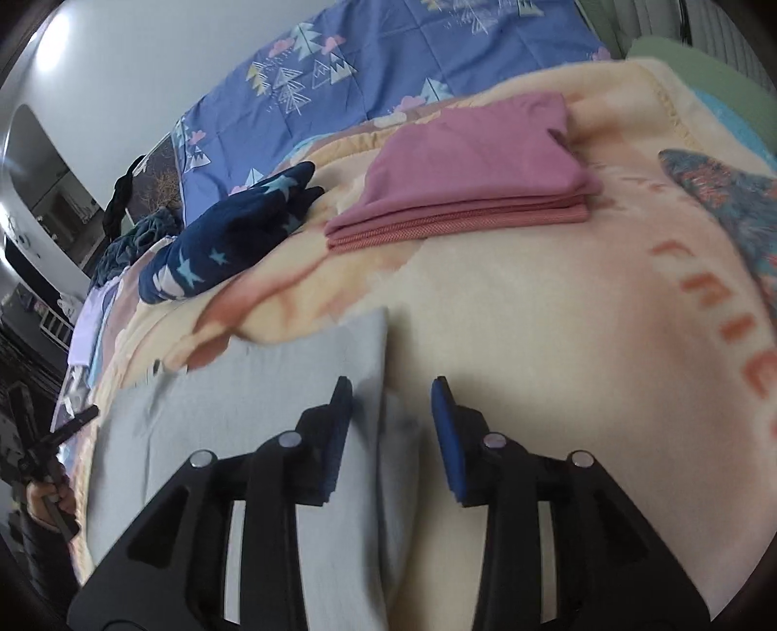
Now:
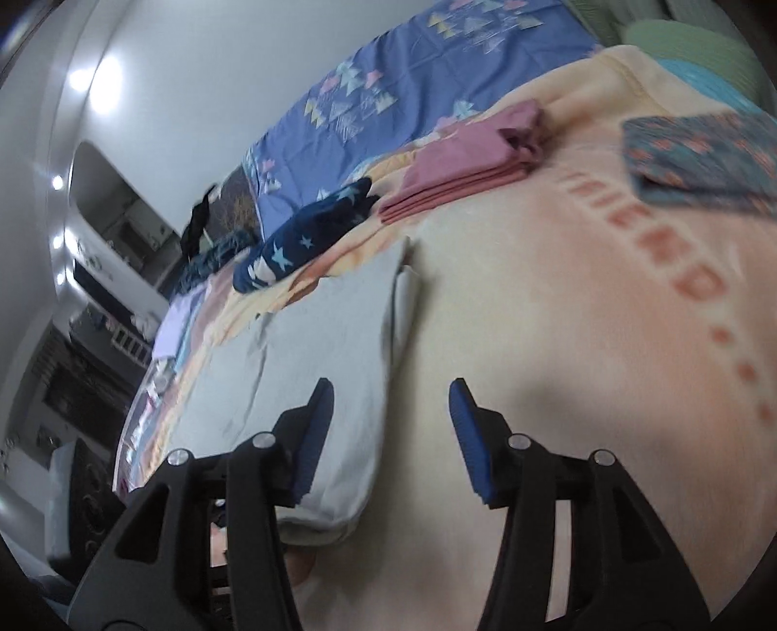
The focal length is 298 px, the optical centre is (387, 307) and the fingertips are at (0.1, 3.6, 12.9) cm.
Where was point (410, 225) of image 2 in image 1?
[384, 271]
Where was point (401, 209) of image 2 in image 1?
[366, 233]
